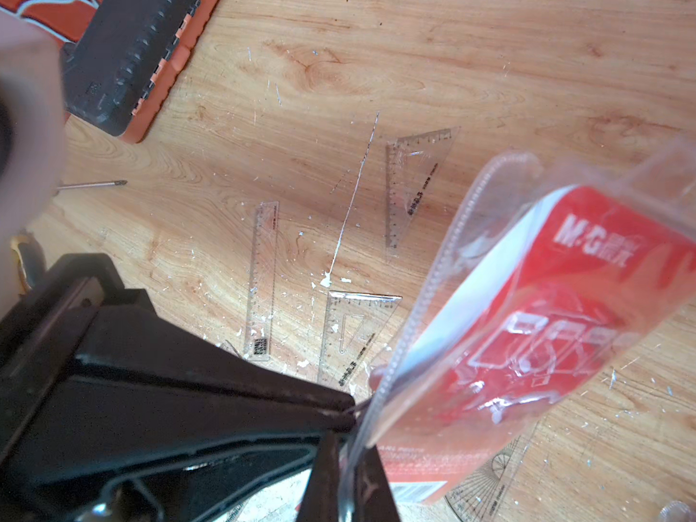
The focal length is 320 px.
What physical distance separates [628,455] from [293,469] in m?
0.244

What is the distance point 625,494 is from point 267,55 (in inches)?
20.95

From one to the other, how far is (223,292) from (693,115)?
1.452ft

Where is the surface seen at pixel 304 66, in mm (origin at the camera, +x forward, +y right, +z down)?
(398, -53, -223)

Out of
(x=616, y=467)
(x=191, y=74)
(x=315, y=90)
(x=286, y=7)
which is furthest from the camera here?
(x=191, y=74)

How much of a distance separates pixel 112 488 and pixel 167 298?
1.119 ft

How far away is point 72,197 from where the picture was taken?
496 millimetres

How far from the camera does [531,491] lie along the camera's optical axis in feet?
0.752

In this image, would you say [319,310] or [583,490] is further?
[319,310]

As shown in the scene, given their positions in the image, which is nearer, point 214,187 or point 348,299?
point 348,299

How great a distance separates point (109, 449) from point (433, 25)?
0.418 meters

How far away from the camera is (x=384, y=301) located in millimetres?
297

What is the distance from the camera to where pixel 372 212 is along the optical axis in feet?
1.056

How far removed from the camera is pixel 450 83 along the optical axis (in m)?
0.326

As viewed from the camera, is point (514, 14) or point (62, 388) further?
point (514, 14)

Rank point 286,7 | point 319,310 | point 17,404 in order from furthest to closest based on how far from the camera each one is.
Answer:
point 286,7
point 319,310
point 17,404

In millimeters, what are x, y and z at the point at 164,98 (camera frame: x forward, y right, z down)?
(470, -266, -221)

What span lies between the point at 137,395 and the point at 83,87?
53.9 centimetres

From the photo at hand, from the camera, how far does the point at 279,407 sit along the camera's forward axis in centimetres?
9.1

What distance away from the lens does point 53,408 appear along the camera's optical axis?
0.252 ft

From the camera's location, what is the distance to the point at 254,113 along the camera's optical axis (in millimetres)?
408

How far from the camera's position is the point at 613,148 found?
26.3 centimetres

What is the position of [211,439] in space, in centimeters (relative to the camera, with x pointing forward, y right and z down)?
(8.2, -3.5, 4.3)
